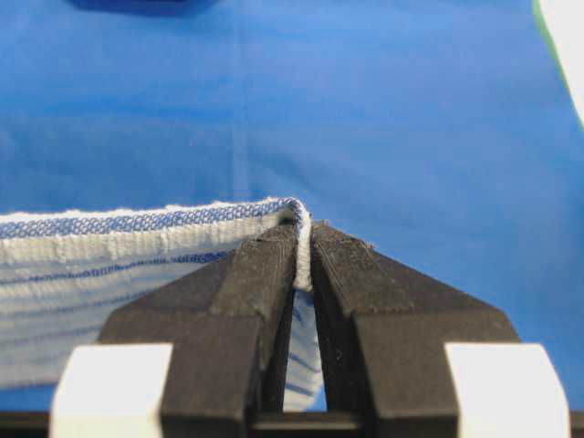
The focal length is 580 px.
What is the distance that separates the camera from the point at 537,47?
1.425 feet

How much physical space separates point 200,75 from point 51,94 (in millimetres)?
94

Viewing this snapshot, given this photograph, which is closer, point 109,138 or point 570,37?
point 109,138

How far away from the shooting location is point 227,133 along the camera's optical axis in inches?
14.43

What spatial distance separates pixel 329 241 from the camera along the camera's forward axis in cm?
13.0

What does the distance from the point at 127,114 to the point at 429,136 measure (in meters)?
0.195

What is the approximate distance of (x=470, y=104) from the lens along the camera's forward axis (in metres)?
0.402

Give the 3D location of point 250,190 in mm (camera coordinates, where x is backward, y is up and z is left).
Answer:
(-349, 16, 20)

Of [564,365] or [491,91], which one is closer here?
[564,365]

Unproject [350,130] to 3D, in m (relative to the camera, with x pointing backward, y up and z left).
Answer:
(-0.379, 0.057, -0.044)

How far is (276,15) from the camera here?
0.418 meters

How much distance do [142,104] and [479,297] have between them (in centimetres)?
23.6

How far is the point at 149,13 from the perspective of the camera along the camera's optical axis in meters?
0.405

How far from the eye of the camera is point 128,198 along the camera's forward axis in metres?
0.336

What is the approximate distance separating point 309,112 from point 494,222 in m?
0.136

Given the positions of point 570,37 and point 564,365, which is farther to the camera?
point 570,37

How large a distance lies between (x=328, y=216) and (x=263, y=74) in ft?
0.370

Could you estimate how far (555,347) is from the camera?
0.323 metres

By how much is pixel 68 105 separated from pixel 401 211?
0.708 feet

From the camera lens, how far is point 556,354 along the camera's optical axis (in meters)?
0.321

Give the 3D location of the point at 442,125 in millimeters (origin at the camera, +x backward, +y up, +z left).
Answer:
(-391, 62, -106)
